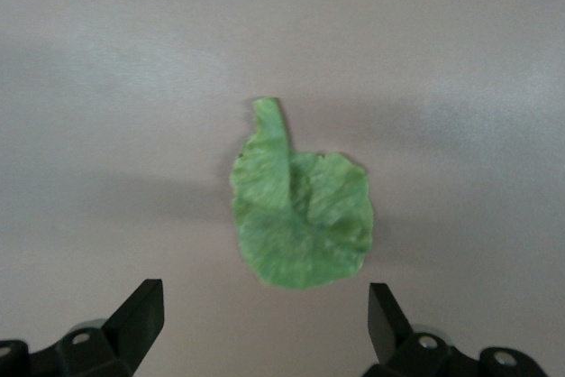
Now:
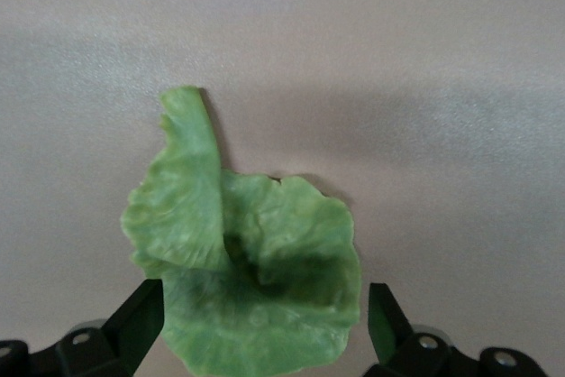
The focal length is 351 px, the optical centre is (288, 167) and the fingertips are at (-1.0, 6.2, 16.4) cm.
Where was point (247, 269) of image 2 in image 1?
[301, 211]
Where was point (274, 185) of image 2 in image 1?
[320, 158]
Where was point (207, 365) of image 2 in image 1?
[271, 277]
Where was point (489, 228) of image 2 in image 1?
[455, 190]
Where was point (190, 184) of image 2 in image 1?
[271, 156]
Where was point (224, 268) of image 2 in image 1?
[289, 209]
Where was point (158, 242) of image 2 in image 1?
[250, 191]
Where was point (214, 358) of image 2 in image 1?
[276, 272]
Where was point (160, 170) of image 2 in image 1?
[253, 147]
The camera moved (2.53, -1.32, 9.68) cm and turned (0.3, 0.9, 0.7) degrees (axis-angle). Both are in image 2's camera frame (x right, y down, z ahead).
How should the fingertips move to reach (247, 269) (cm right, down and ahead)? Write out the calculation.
In image 1: (301, 211)
Lens distortion: small
Corrected for the turn = (301, 211) rotated by (-0.3, -0.9, -0.7) degrees = (296, 213)
Shift in y = 213 − 269 = -56 px
Pixels from centre = 213 − 167 = 46 px
Depth = (focal length × move down − pixels from centre × move ahead) ÷ shift = (351 × (-1.32) − 46 × 9.68) ÷ (-56) = (-463.32 − 445.28) ÷ (-56) = -908.6 ÷ (-56) = 16.2 cm
Right of the camera = (x − centre x) × depth ÷ focal length = (247 − 288) × 16.2 ÷ 351 = -1.9 cm
Down from the camera = (y − centre y) × depth ÷ focal length = (269 − 167) × 16.2 ÷ 351 = 4.7 cm
From the fingertips = (right, down, depth) − fingertips = (-1.9, 4.7, 16.2) − (-1.0, 6.2, 16.4) = (-0.9, -1.5, -0.2) cm
Would closing now pinch that exact spot? maybe
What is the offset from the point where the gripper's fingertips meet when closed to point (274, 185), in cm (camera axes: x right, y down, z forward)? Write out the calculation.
In image 1: (320, 158)
Lens distortion: small
Corrected for the turn = (320, 158) rotated by (-0.3, -0.9, -0.7) degrees = (314, 159)
Shift in x = 314 − 274 = 40 px
Pixels from centre = 314 − 288 = 26 px
Depth = (focal length × move right − pixels from centre × move ahead) ÷ shift = (351 × 2.53 − 26 × 9.68) ÷ 40 = (888.03 − 251.68) ÷ 40 = 636.35 ÷ 40 = 15.9 cm
Right of the camera = (x − centre x) × depth ÷ focal length = (274 − 288) × 15.9 ÷ 351 = -0.6 cm
Down from the camera = (y − centre y) × depth ÷ focal length = (185 − 167) × 15.9 ÷ 351 = 0.8 cm
From the fingertips = (right, down, depth) − fingertips = (-0.6, 0.8, 15.9) − (-1.0, 6.2, 16.4) = (0.4, -5.4, -0.5) cm
Would closing now pinch that exact spot? no
